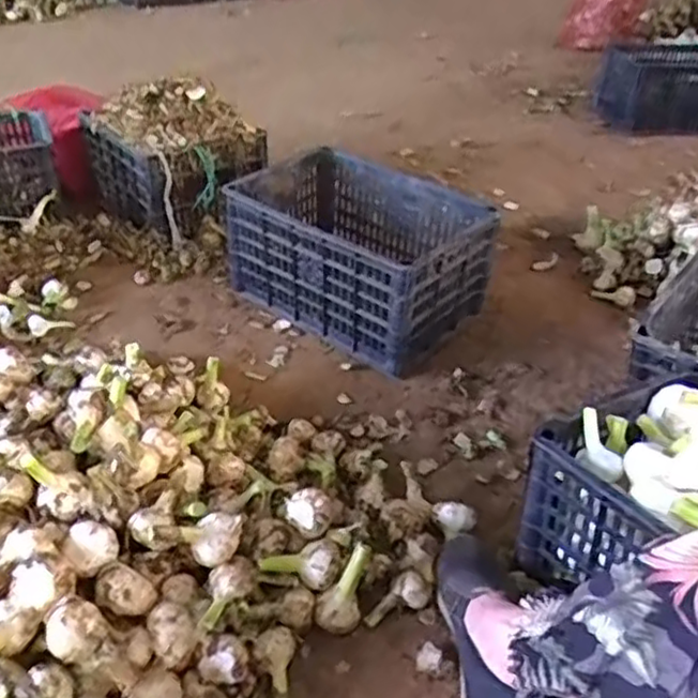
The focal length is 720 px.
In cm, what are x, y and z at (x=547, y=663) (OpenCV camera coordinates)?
(19.0, 30.0, 68.6)

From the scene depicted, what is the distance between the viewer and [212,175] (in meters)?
1.460

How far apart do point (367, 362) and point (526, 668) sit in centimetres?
61.9

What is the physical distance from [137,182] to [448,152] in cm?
81.7

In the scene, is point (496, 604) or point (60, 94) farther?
point (60, 94)

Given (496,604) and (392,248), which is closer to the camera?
(496,604)

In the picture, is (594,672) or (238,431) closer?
(594,672)

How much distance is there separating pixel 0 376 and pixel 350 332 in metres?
0.554

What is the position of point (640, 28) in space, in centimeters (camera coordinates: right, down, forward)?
(78.9, -86.7, 194.3)

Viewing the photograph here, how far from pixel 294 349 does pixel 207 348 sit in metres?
0.156

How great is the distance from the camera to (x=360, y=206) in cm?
142.7

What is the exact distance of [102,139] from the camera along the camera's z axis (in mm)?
1535

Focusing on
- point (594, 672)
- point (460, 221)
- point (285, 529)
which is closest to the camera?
point (594, 672)

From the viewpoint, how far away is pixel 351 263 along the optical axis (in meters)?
1.169

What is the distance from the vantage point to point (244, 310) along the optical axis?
1358 millimetres

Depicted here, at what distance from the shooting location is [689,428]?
0.846 metres

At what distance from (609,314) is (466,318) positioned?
27.1 cm

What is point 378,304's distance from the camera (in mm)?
1177

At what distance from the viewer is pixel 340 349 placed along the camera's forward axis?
4.149 ft

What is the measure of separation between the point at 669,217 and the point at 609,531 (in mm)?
799

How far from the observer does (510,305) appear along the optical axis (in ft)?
4.527

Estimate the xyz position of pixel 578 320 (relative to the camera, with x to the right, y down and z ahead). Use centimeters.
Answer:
(43.4, -5.4, 135.7)

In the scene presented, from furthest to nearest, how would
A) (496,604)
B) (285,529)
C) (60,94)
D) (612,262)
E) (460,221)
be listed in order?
(60,94) > (612,262) > (460,221) > (285,529) > (496,604)
